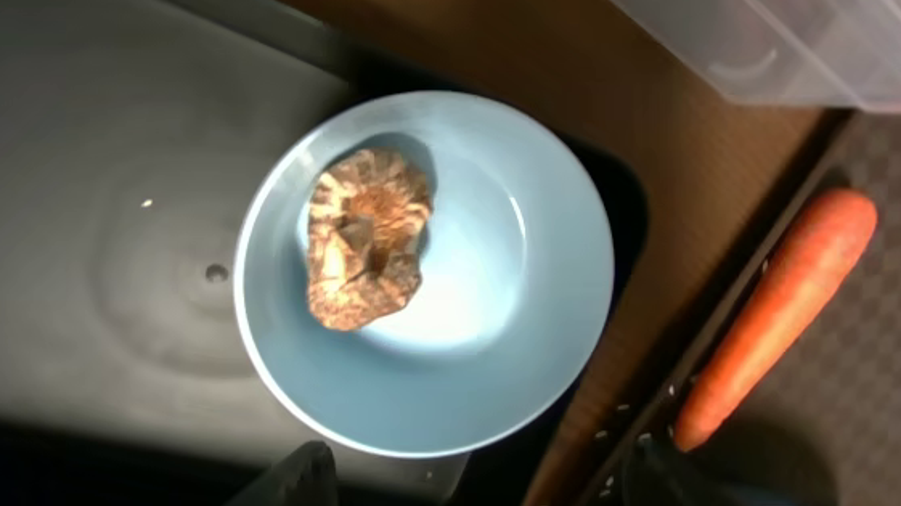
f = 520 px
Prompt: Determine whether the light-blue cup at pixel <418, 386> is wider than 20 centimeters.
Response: No.

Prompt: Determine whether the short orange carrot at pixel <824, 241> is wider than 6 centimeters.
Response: No.

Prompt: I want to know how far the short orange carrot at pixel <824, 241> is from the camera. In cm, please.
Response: I'd estimate 22.3 centimeters.

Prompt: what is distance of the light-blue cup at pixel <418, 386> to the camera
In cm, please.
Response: The depth is 20.0 centimeters.

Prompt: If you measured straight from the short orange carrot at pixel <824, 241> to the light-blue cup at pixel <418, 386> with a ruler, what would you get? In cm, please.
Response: Just about 18.3 centimeters.

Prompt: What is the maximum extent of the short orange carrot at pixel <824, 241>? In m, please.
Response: I'd put the short orange carrot at pixel <824, 241> at 0.138 meters.

